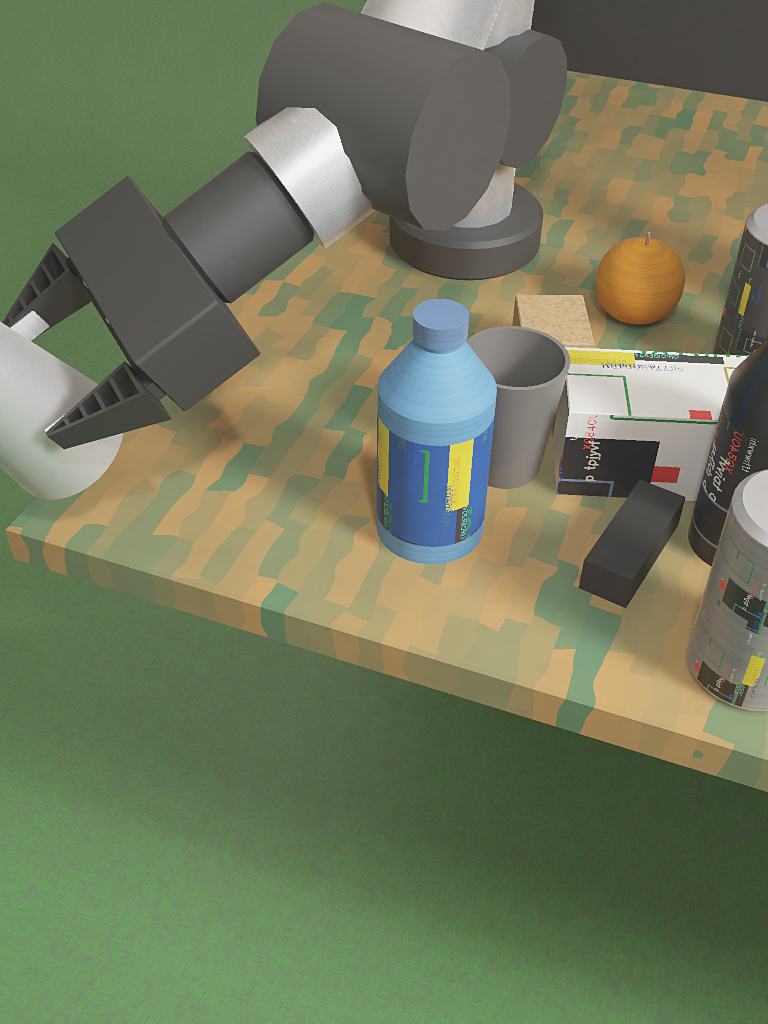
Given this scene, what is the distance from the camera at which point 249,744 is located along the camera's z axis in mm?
1529

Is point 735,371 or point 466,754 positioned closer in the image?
point 735,371

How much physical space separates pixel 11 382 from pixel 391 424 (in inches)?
8.05

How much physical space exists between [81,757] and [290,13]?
2.767 m

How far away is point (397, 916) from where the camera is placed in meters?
1.351

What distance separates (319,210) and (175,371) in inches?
4.59

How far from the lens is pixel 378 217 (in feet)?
3.253

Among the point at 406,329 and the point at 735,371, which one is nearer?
the point at 735,371

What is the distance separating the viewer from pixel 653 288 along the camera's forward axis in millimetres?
830

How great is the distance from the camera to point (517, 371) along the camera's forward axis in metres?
0.729

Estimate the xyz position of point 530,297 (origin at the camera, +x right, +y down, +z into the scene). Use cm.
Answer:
(10.4, -15.3, 80.2)

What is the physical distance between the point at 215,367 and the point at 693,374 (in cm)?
30.3

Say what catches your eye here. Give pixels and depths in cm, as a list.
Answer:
- bottle [434, 440]: 61.6 cm
- block [631, 543]: 66.3 cm

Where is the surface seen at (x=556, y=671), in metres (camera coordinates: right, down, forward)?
(0.095, 0.088, 0.623)

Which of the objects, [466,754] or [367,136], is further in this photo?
[466,754]

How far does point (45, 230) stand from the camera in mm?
2531

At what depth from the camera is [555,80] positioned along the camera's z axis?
857 mm

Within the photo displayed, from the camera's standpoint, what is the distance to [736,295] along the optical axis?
774mm
